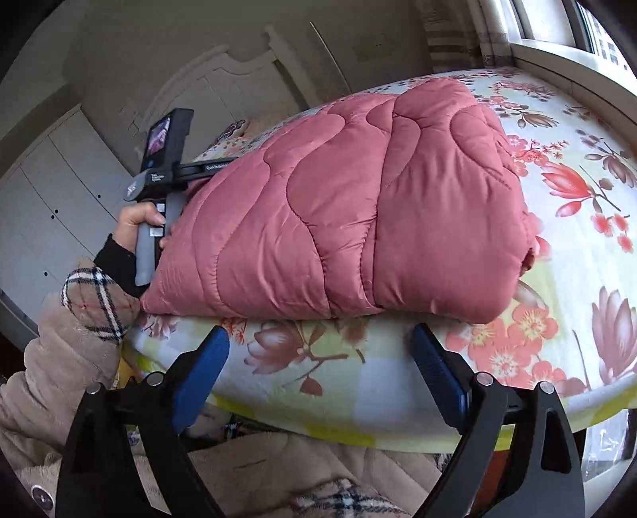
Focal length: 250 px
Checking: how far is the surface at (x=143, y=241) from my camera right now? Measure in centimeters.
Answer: 23.4
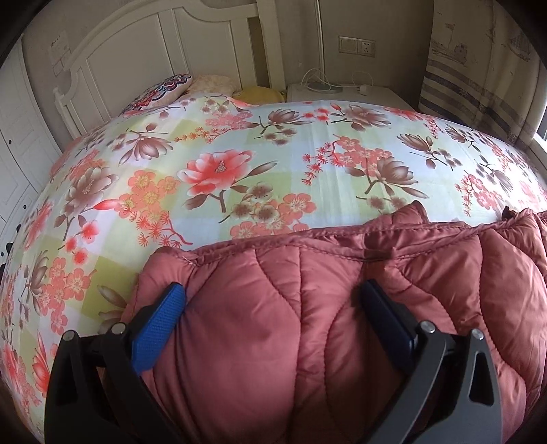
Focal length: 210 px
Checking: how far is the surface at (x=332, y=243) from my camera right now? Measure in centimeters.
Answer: 11.8
